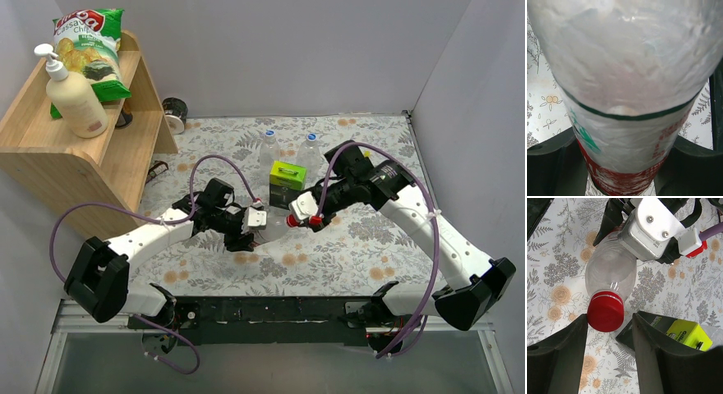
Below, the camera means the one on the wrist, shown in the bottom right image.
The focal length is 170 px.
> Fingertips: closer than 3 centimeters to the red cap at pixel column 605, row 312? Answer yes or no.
Yes.
